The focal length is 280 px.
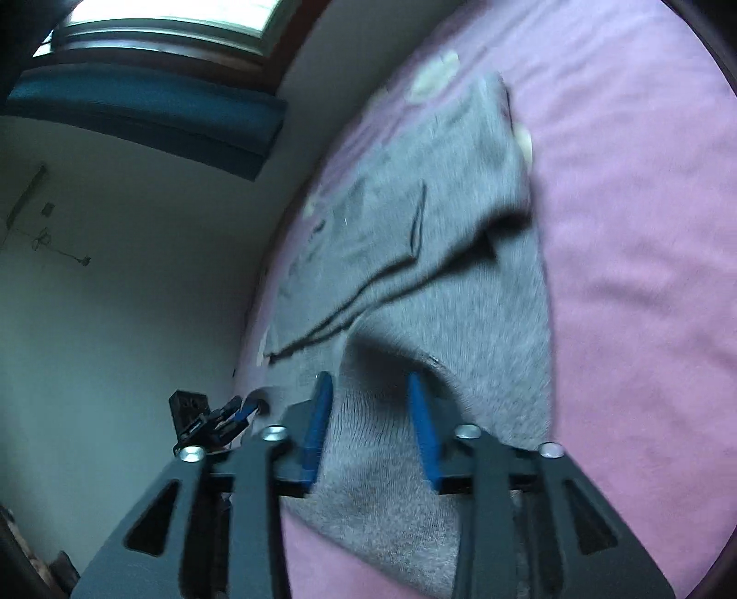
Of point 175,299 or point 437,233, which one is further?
point 175,299

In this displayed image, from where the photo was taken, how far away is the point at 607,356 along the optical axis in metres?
0.070

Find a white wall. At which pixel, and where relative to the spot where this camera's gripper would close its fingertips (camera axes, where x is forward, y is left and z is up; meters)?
(138, 276), offset (0.810, 1.046, 0.193)

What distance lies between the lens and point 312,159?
0.771m

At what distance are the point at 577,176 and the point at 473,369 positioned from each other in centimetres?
10.5

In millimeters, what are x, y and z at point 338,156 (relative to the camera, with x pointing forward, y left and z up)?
(575, 77, 352)

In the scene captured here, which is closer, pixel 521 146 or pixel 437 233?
pixel 521 146

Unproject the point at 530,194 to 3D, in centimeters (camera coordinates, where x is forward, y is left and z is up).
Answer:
(11.9, -8.0, 5.9)

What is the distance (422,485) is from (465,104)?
0.288 m

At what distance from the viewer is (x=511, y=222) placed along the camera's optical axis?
0.408 ft

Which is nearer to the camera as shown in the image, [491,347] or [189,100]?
[491,347]

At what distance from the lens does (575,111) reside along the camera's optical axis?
0.096 meters

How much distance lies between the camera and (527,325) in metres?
0.104

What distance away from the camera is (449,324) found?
0.145 meters

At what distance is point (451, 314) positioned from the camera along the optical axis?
146mm

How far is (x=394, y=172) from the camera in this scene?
0.274 metres

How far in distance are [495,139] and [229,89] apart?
2.443 feet

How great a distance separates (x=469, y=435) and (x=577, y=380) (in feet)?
0.145
